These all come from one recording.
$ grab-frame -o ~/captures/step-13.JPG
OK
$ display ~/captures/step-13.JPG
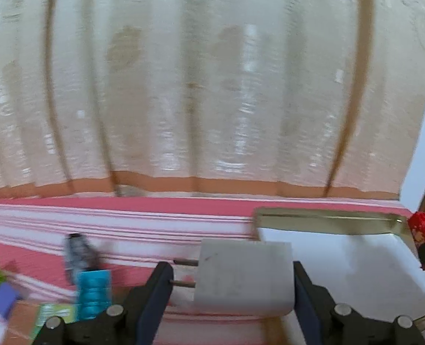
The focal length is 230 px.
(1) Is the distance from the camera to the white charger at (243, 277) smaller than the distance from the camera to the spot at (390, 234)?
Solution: yes
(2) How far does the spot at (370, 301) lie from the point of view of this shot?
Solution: 7.3 inches
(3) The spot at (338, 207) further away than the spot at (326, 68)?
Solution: yes
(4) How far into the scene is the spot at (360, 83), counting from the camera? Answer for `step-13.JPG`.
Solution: 12.8 inches
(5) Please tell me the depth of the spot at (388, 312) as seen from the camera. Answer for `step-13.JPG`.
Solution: 6.5 inches
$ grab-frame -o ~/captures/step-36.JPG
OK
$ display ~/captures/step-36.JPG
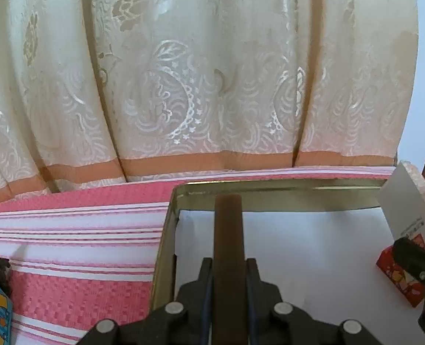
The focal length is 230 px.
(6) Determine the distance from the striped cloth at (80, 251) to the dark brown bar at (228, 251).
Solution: 7.4 inches
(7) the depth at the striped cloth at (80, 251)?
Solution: 8.1 inches
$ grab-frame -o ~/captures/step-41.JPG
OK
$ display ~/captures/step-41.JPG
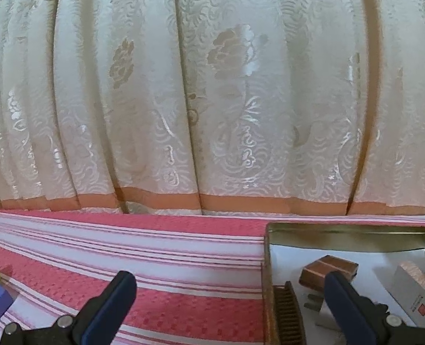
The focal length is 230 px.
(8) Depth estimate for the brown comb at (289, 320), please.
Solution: 5.7 inches
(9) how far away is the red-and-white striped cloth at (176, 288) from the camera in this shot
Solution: 8.5 inches
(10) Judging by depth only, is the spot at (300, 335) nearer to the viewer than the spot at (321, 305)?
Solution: yes
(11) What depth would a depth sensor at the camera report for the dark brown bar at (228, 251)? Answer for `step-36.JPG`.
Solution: 4.2 inches
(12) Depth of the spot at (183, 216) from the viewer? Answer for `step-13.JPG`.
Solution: 13.9 inches
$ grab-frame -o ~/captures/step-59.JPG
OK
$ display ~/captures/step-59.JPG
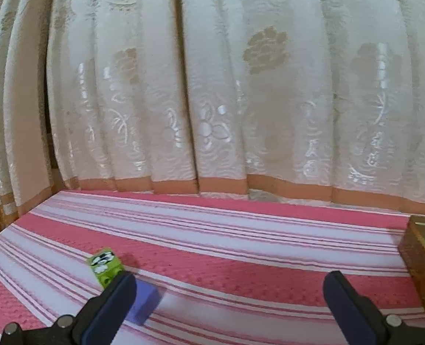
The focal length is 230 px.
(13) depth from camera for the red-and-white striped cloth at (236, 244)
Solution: 11.0 inches
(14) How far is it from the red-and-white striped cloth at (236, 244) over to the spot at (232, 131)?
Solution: 7.2 inches
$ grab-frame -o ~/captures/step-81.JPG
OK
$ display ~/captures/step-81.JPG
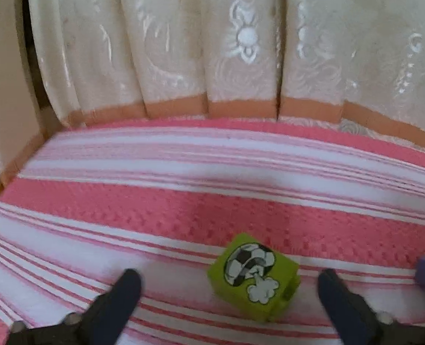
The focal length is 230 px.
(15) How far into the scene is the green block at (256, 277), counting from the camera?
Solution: 3.9 inches
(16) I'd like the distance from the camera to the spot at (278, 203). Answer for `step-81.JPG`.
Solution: 7.2 inches
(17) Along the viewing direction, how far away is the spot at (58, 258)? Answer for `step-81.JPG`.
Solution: 5.8 inches
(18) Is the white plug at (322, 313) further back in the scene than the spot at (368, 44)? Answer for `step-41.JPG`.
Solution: no
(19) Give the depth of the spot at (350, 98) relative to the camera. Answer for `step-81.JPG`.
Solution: 11.0 inches
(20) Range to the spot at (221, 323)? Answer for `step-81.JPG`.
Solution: 4.3 inches
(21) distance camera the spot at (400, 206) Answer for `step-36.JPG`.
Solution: 4.5 inches
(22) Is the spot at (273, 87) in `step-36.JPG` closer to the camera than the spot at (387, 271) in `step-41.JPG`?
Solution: no
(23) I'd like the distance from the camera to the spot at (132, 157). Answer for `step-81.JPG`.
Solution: 9.9 inches
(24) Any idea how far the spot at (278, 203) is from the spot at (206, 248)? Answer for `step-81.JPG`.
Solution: 2.9 inches
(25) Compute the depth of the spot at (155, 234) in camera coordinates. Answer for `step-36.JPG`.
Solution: 9.0 inches
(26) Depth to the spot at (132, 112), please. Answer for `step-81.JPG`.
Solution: 13.0 inches
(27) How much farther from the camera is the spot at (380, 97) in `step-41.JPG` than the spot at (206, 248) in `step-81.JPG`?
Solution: 4.7 inches
